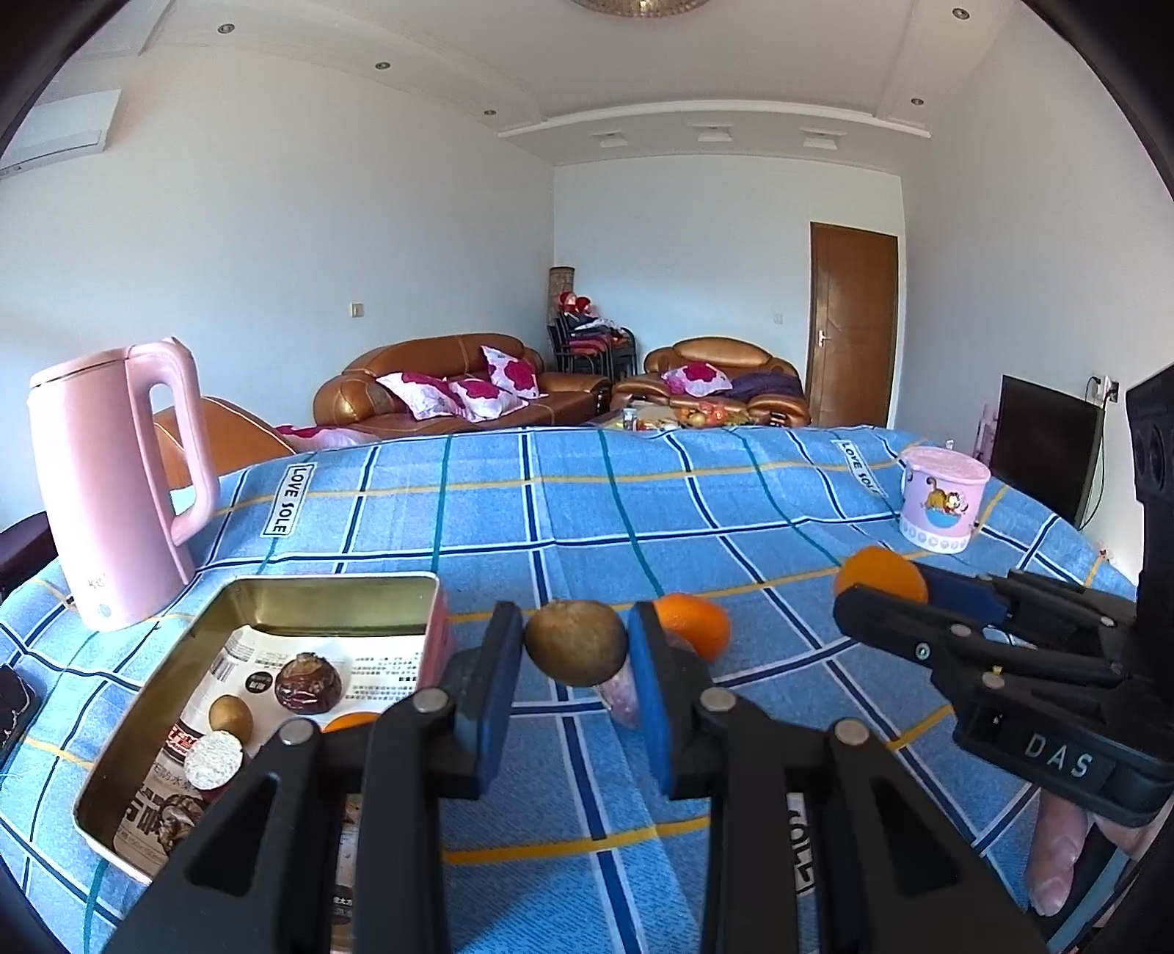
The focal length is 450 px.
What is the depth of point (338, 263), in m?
2.132
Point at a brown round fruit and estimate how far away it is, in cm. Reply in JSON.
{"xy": [577, 641], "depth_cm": 11.2}
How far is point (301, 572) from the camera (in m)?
0.300
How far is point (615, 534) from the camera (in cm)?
35.6
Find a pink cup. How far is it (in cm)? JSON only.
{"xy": [943, 481], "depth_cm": 30.8}
